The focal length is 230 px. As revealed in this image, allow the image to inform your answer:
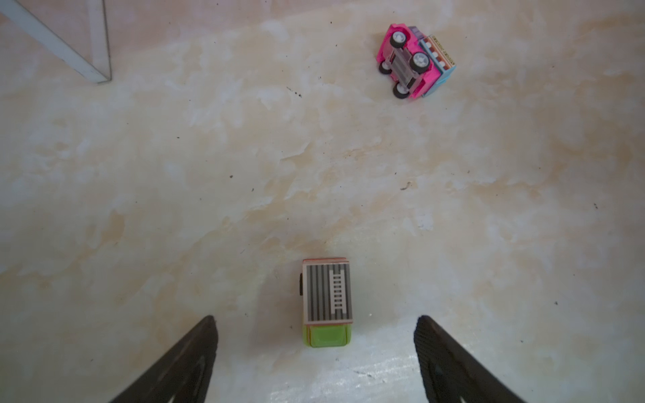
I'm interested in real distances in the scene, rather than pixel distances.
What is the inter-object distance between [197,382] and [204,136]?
14.5 cm

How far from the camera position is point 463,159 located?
17.2cm

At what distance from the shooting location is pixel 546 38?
19.3 cm

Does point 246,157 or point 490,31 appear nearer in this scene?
point 246,157

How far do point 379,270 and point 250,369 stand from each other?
0.102 meters

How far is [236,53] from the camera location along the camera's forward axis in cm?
18.5

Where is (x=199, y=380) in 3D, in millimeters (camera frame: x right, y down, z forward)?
(-43, 62, 82)

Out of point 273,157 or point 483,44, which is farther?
point 483,44

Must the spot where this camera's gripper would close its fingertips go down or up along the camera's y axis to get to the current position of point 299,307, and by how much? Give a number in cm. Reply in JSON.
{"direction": "down", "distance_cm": 1.8}

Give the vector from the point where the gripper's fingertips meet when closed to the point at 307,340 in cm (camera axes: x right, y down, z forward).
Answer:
(-0.6, 2.4, 3.0)

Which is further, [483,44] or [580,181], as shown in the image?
[483,44]

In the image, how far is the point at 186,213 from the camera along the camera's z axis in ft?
0.526

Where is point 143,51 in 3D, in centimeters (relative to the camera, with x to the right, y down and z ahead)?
(-14.2, -11.2, 18.4)

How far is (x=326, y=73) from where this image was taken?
183 mm

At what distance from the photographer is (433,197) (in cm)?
16.6

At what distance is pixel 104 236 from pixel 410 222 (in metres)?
0.215

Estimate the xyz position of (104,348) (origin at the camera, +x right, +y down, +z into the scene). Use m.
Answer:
(-0.136, 0.090, 0.144)

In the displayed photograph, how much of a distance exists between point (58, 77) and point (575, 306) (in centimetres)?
41.3

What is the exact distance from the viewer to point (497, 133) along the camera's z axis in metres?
0.176

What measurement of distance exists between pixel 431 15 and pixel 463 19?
0.028 meters

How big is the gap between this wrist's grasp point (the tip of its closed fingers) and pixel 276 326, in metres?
0.066

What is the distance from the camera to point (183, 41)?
186mm

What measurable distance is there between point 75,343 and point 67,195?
93 millimetres

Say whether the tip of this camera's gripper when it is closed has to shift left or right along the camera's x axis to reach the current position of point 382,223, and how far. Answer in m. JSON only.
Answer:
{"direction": "right", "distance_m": 0.046}

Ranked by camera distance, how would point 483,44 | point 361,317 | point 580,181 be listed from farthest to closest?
point 483,44 > point 580,181 > point 361,317

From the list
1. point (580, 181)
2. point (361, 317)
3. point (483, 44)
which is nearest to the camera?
point (361, 317)

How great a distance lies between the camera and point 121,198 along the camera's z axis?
6.35 inches
